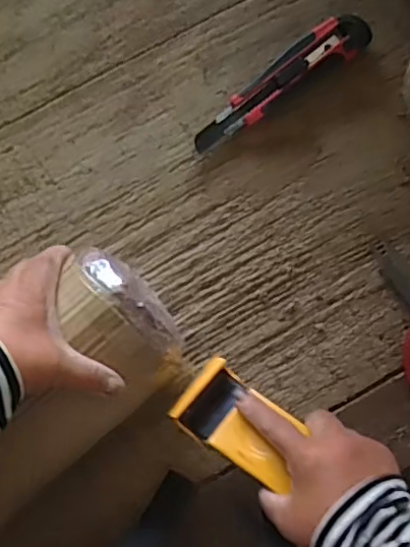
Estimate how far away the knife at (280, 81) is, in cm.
54.8
